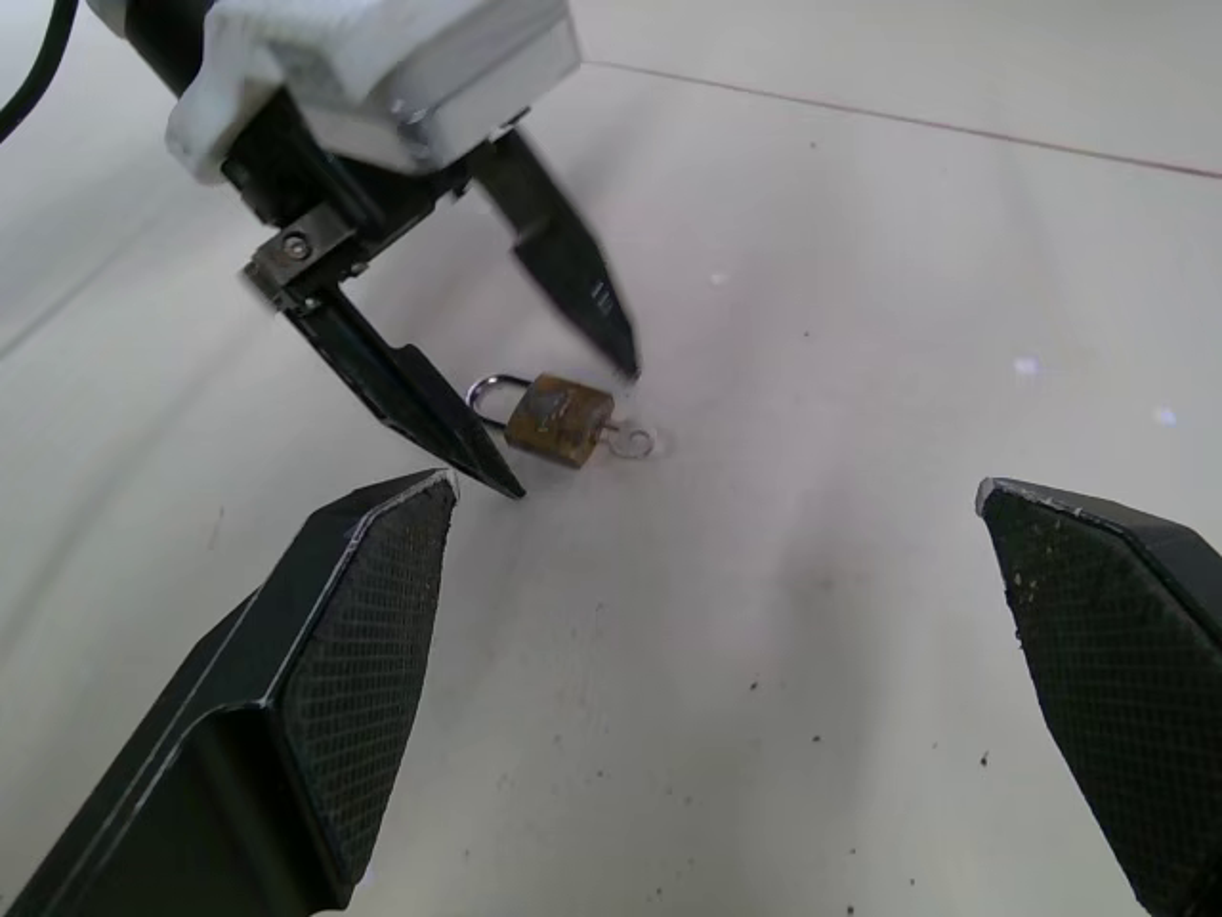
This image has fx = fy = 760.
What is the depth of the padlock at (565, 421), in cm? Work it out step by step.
Real size ≈ 5.5 cm
Endpoints: (471, 390), (652, 451)
Size in the image = √((652 − 471)² + (451 − 390)²) = 191 px
Distance from the camera = focal length × real size / size in the image = 760 × 5.5 / 191 = 21.9 cm
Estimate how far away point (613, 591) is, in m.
0.177
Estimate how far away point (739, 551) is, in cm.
17.8
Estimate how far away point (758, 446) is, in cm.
19.3
